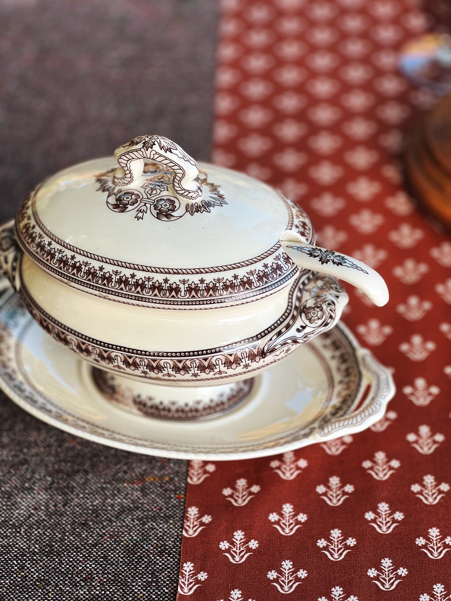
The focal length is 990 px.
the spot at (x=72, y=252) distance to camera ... 505 millimeters
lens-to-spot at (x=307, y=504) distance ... 538 millimeters
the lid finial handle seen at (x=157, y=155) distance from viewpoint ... 500 millimeters
